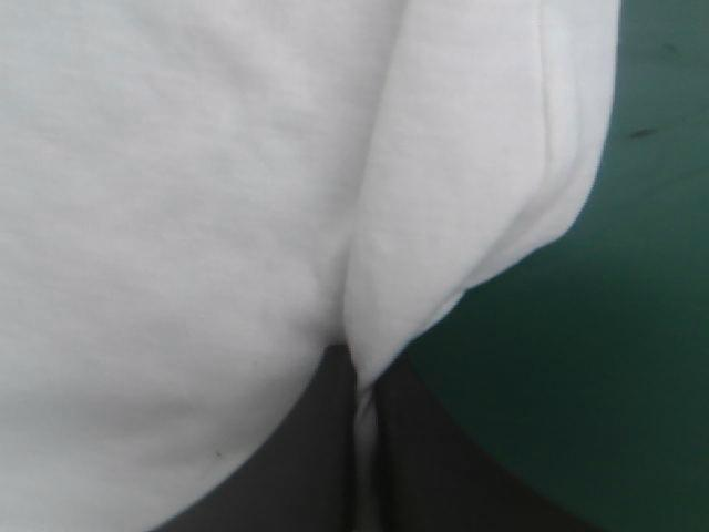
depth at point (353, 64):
9cm
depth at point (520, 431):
12cm
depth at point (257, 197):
10cm
